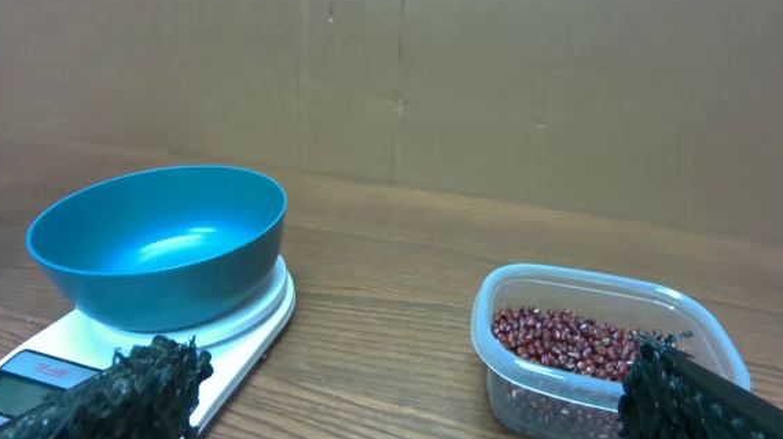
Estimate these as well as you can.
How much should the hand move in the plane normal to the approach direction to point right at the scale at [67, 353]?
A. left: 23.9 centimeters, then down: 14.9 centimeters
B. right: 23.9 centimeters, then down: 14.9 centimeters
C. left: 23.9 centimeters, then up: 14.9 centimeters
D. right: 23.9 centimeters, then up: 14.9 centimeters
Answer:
A.
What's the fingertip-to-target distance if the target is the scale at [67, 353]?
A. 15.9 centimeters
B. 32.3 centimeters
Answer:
B.
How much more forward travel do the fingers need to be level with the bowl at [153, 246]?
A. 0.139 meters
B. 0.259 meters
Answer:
B.
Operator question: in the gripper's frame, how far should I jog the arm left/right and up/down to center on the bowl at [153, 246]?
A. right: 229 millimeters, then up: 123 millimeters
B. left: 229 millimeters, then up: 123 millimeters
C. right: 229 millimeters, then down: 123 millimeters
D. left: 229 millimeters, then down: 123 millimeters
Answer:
D.
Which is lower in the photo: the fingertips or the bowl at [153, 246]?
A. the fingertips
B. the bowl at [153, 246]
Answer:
A.
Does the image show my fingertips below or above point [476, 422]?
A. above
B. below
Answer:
A.
